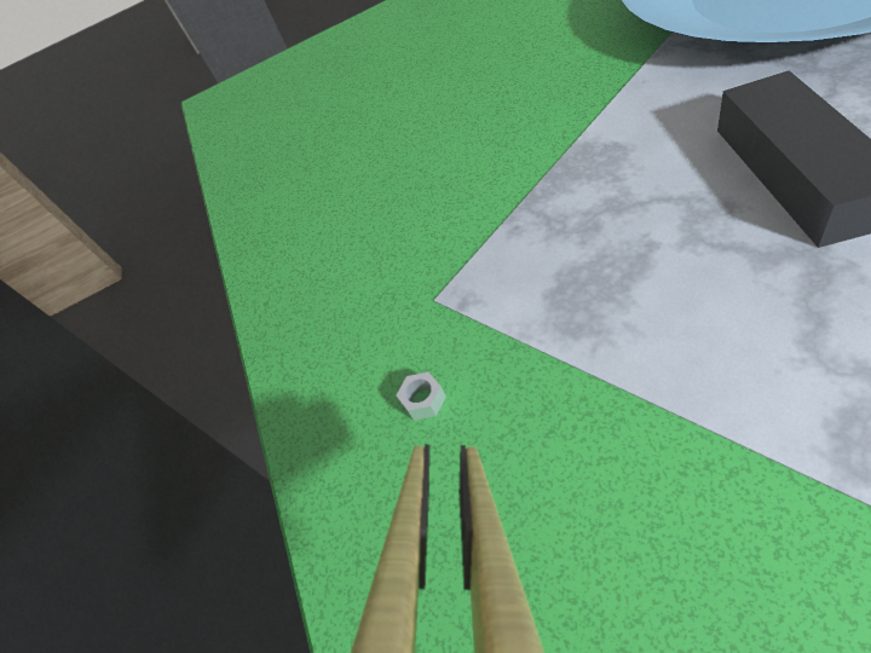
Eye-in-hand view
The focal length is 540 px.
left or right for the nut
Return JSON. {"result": "left"}
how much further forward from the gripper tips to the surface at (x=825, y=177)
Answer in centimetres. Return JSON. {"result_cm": 8.1}
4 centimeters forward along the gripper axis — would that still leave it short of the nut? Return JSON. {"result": true}
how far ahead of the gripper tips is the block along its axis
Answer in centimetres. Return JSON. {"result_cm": 9.4}
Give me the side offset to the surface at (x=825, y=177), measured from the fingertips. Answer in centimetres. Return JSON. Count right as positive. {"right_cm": 14.4}
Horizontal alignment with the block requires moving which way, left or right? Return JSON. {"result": "right"}
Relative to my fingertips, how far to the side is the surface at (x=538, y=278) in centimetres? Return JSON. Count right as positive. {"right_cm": 4.3}
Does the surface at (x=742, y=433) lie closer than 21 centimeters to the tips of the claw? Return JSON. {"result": true}
